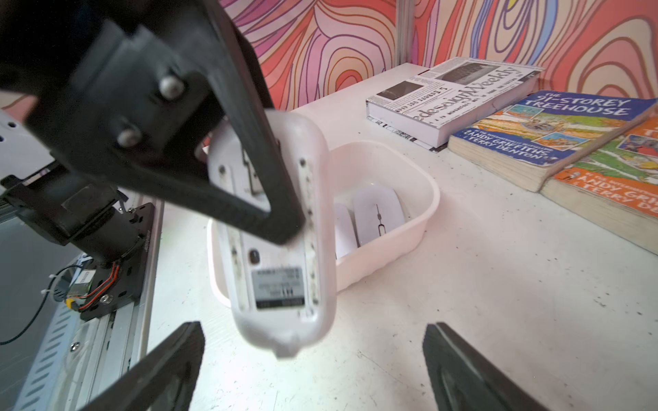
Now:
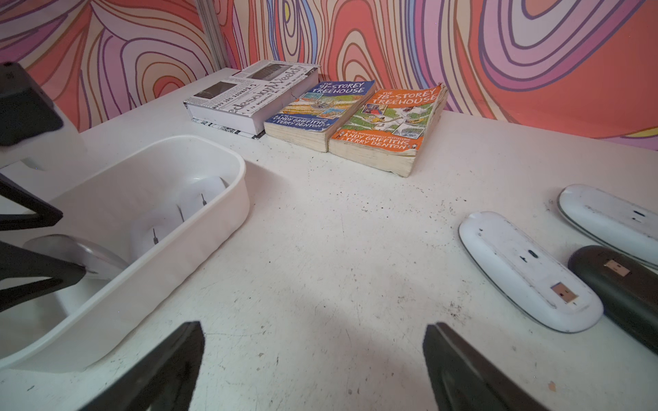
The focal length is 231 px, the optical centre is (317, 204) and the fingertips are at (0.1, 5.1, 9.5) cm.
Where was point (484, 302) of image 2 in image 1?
out of view
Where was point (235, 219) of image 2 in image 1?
[409, 245]
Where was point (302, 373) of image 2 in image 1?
out of view
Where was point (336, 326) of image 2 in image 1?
out of view
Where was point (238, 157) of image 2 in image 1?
[432, 182]
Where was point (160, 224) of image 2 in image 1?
[335, 223]
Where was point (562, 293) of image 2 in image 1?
out of view
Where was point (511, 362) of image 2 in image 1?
out of view
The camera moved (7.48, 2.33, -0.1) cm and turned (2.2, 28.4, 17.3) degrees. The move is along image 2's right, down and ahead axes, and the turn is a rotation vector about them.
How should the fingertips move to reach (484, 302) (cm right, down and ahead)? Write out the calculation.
Same point in image 1: out of view, so can't triangulate
Depth ≈ 20.8 cm
Right of the camera ≈ 15.1 cm
Down from the camera ≈ 8.2 cm
From the fingertips = (right, down, depth) - fingertips = (15.1, 8.2, 20.8) - (0.1, 5.1, 9.5) = (15.0, 3.1, 11.3) cm
Is that point where the fingertips would close? no
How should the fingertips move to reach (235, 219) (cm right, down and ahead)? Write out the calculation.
Same point in image 1: (409, 245)
Lens distortion: small
With the camera's turn undone = (409, 245) rotated by (-2.2, -28.4, -17.3) degrees = (300, 240)
Parallax in x = 300 - 235 = 65 px
Pixels from centre = 300 - 317 = -17 px
Depth = (focal length * move right - pixels from centre * move ahead) / parallax = (231 * 7.48 - (-17) * (-0.1)) / 65 = (1727.88 - 1.7) / 65 = 1726.18 / 65 = 26.6 cm
Right of the camera = (x - centre x) * depth / focal length = (235 - 317) * 26.6 / 231 = -9.4 cm
Down from the camera = (y - centre y) * depth / focal length = (219 - 204) * 26.6 / 231 = 1.7 cm
From the fingertips = (right, down, depth) - fingertips = (-9.4, 1.7, 26.6) - (0.1, 5.1, 9.5) = (-9.5, -3.4, 17.1) cm
Is that point where the fingertips would close? no
